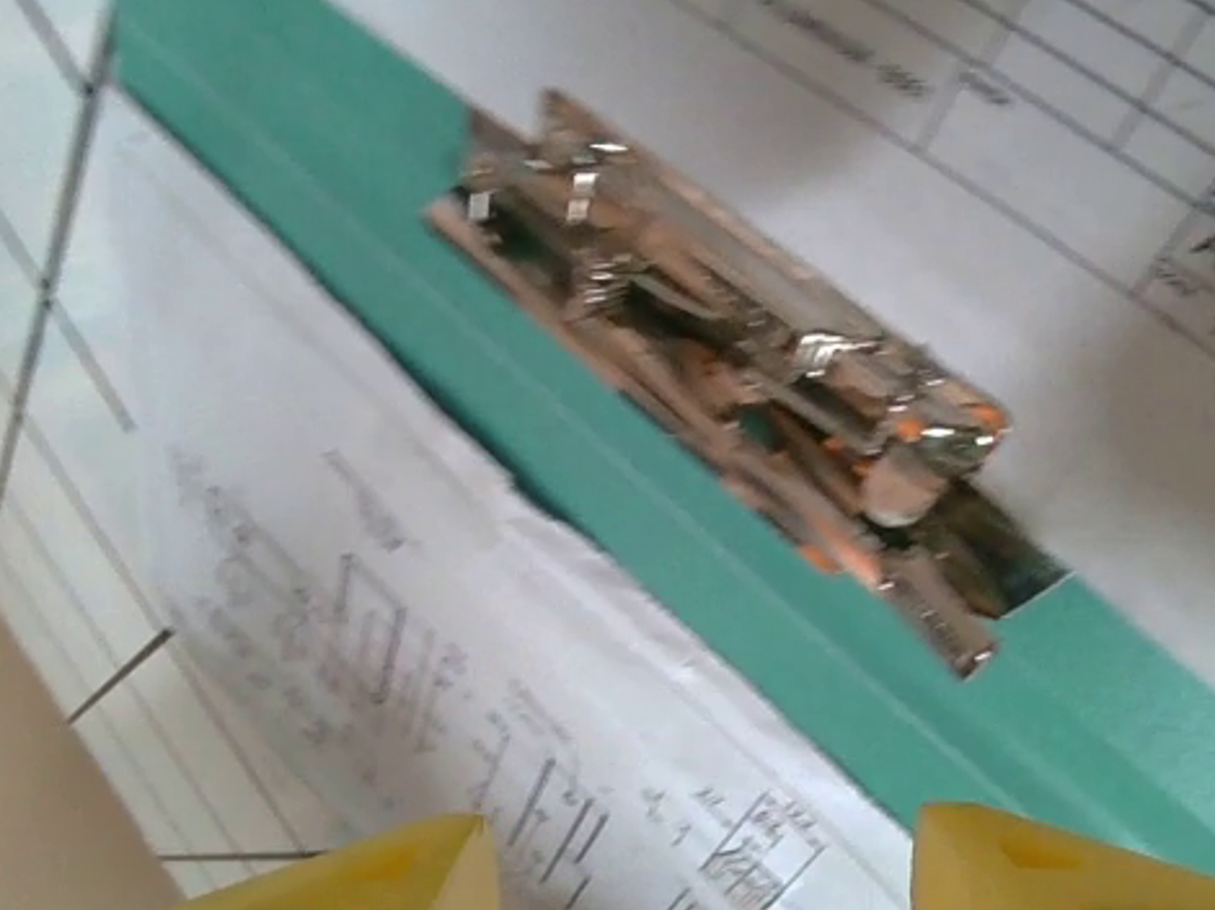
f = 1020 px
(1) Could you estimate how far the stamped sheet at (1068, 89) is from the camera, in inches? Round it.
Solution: Close to 4 inches.
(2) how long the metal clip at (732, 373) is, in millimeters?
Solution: Roughly 98 millimeters.
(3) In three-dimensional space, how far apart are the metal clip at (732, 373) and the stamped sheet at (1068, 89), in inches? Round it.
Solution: My estimate is 2 inches.
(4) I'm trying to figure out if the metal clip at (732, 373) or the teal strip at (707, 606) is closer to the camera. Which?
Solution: The metal clip is closer.
